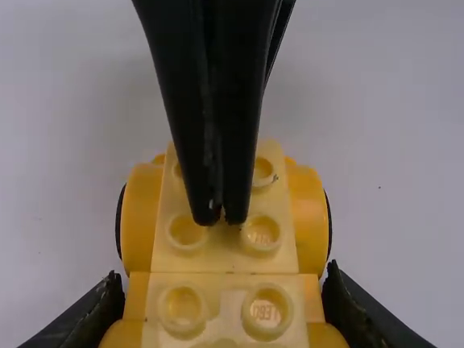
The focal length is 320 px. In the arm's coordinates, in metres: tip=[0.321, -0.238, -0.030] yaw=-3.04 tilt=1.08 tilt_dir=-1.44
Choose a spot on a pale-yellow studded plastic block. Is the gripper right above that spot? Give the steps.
Pale-yellow studded plastic block: pixel (207, 320)
Where the gripper would land: (214, 291)
Offset right in the image ≈ 0.001 m
Offset up in the image ≈ -0.014 m
Image right, in the arm's axes = (cos(yaw), sin(yaw)) = (cos(-3.04), sin(-3.04)) = (-0.995, -0.101)
Image up, in the arm's axes = (-sin(yaw), cos(yaw)) = (0.101, -0.995)
Move = offset right × image right + offset up × image up = 0.001 × (-0.995, -0.101) + (-0.014) × (0.101, -0.995) = (-0.002, 0.014) m
Goal = tip + move = (0.321, -0.238) + (-0.002, 0.014) = (0.319, -0.224) m
Distance to move = √((-0.002)² + 0.014²) = 0.014 m
Lined up (within 0.02 m)? 0.014 < 0.02, so yes
